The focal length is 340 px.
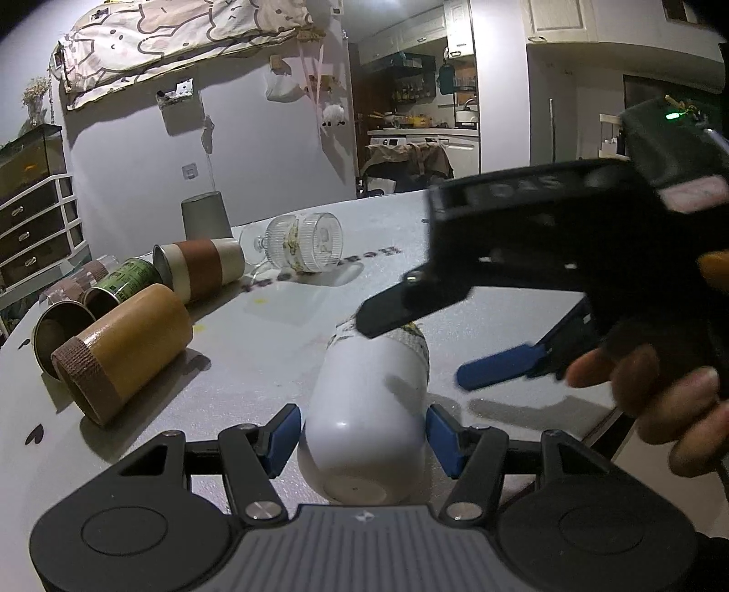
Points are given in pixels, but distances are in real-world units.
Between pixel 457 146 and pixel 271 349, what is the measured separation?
235.2cm

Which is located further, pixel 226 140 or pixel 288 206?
pixel 288 206

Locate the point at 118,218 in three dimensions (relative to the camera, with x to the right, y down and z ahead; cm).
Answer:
(-92.1, -42.5, 98.0)

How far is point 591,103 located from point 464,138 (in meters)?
0.95

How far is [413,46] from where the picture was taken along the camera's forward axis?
203.5 cm

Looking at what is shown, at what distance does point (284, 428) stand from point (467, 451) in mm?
64

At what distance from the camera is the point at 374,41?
7.859ft

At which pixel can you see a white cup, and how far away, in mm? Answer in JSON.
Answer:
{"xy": [370, 410], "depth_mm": 122}

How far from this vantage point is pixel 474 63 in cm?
168.8

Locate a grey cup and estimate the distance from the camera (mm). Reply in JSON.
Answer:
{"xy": [204, 222], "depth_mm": 417}

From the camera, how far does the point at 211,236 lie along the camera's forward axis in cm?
42.9

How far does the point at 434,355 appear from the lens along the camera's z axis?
266mm

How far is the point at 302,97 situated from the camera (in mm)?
1067

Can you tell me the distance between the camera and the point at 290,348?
0.29m

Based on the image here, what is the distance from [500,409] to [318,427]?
5.64 inches

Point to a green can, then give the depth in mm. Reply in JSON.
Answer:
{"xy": [122, 287], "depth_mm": 297}

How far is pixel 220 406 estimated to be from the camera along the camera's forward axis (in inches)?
9.21

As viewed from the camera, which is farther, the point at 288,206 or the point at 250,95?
the point at 288,206

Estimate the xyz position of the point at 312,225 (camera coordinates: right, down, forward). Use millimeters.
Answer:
(-58, -120, 367)

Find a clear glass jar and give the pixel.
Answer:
(300, 242)

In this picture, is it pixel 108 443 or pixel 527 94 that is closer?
pixel 108 443

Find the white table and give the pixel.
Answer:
(477, 292)
